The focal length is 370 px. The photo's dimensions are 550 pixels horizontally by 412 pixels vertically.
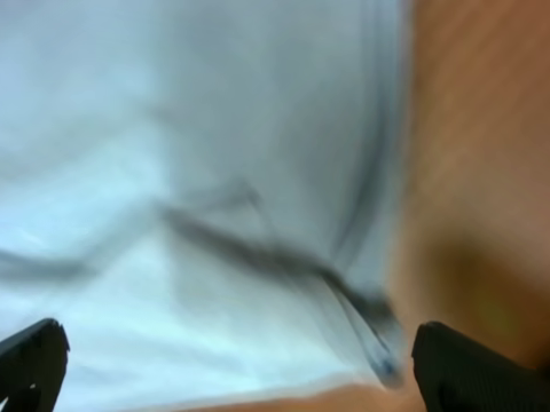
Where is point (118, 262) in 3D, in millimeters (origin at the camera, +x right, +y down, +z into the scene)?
(-90, 33, 205)

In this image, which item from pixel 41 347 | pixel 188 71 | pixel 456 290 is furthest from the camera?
pixel 456 290

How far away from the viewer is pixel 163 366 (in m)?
0.234

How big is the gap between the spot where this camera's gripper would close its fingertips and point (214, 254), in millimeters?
113

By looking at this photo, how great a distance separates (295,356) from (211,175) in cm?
12.5

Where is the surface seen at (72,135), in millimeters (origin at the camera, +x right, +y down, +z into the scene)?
(-102, -36, 178)

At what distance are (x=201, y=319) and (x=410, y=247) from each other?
0.126m

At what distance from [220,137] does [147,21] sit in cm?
6.1

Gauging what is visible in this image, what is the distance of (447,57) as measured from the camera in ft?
0.558

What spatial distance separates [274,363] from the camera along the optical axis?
0.765 feet

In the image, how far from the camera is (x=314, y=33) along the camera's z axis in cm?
16.4

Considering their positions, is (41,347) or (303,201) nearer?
(41,347)

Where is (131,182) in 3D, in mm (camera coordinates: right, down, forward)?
(-75, -12, 187)

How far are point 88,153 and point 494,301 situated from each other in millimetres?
233

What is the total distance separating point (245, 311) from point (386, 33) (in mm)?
161

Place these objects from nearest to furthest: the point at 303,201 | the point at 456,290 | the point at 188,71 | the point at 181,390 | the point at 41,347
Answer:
the point at 41,347, the point at 188,71, the point at 303,201, the point at 456,290, the point at 181,390

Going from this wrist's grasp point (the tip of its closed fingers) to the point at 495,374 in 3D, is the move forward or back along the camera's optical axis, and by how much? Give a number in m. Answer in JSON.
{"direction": "back", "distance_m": 0.024}

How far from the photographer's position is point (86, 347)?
0.228 meters

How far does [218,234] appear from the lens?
20.0 cm

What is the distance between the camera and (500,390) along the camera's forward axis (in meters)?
0.070

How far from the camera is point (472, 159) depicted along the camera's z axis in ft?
0.614

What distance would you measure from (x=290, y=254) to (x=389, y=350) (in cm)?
8.9

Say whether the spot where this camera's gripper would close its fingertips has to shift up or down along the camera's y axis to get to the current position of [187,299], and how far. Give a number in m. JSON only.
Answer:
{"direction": "down", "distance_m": 0.021}

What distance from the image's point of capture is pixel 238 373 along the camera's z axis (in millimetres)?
236

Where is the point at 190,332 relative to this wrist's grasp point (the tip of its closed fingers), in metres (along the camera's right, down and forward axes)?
(-0.043, 0.043, 0.130)

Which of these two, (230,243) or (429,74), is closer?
(429,74)
